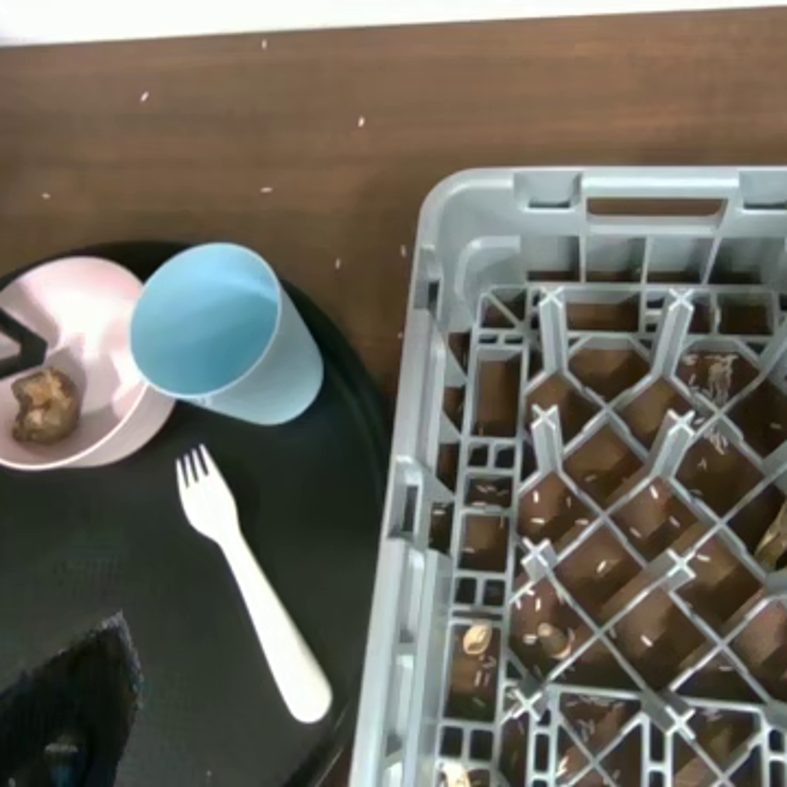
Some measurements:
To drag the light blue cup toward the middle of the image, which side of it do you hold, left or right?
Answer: right
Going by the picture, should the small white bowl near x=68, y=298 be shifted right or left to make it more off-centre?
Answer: left
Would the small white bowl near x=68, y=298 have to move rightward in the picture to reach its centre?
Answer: yes
